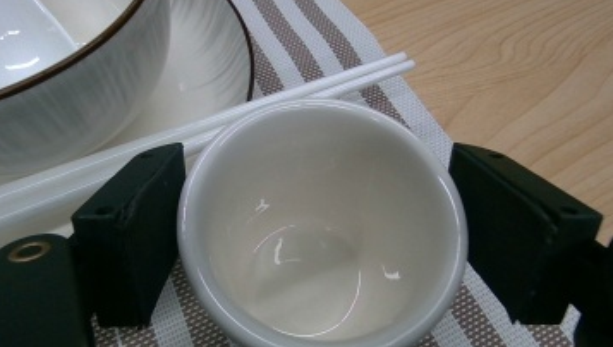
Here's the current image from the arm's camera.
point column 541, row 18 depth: 235 mm
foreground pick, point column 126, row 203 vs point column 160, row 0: point column 126, row 203
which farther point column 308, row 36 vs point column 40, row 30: point column 308, row 36
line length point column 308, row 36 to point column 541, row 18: 147 mm
